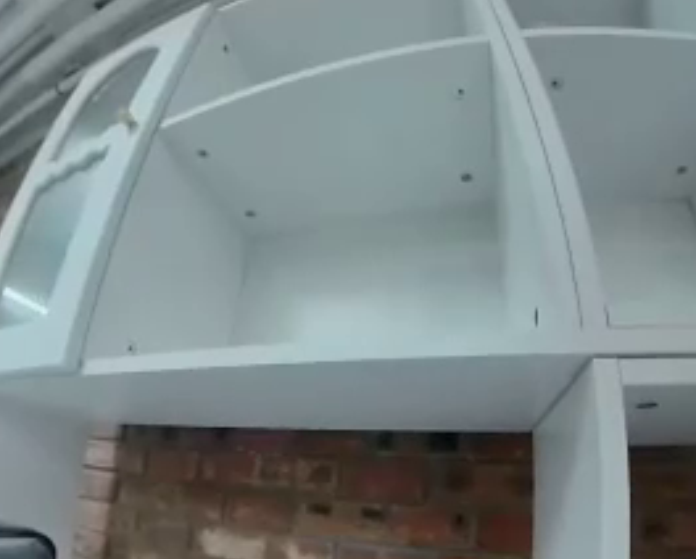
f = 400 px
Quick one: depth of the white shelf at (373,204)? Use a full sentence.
The distance from the camera to the white shelf at (373,204) comes out to 56.6 centimeters.
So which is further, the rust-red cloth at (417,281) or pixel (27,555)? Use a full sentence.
I'd need a view that shows the rust-red cloth, and this one doesn't.
